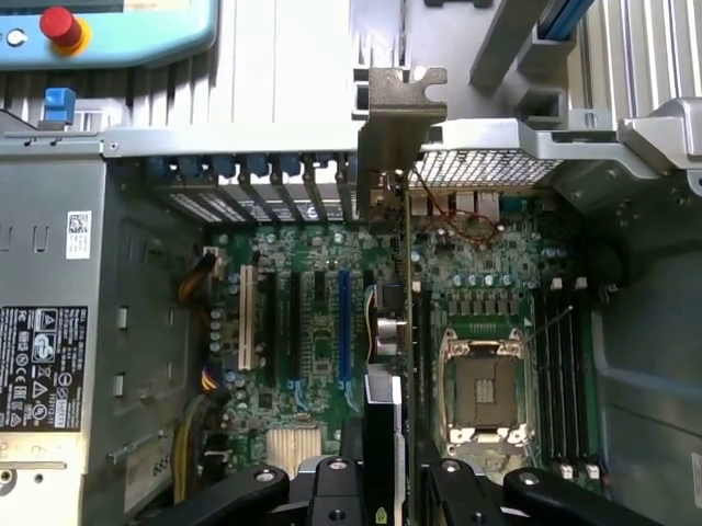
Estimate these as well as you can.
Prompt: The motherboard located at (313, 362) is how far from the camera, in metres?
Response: 0.365 m

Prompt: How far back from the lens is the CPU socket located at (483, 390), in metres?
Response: 0.356 m

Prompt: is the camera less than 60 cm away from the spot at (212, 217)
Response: yes

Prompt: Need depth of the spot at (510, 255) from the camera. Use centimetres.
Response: 37.1 cm

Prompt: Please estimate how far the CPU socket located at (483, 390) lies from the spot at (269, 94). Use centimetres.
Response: 33.3 cm

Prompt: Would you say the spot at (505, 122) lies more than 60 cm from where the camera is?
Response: no

